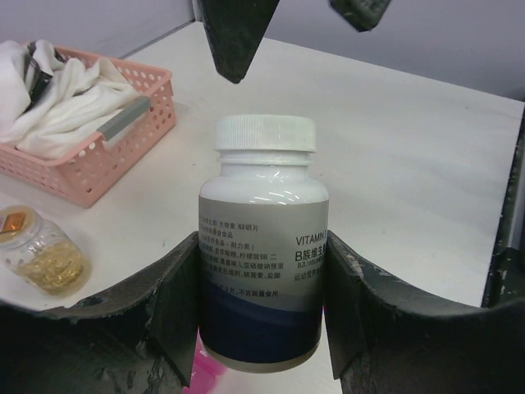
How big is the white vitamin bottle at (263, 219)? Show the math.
True size ≈ 8.5 cm
Opposite edges: (263, 115), (263, 372)
Size in the image = 372 - 115 = 257 px
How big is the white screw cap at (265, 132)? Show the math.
True size ≈ 3.4 cm
Opposite edges: (217, 132), (315, 134)
Size in the image = sqrt((315 - 217)^2 + (134 - 132)^2) = 98 px
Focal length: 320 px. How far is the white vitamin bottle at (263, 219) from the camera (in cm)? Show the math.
Depth = focal length * true size / size in the image = 320 * 8.5 / 257 = 10.6 cm
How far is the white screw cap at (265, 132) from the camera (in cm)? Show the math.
Depth = focal length * true size / size in the image = 320 * 3.4 / 98 = 11.1 cm
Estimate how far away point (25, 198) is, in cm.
40.2
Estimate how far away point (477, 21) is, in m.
0.529
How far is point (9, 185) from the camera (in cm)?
41.7
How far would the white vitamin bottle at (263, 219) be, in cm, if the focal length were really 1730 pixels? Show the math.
Depth = focal length * true size / size in the image = 1730 * 8.5 / 257 = 57.2 cm
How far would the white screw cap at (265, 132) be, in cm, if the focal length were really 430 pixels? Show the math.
Depth = focal length * true size / size in the image = 430 * 3.4 / 98 = 14.9 cm
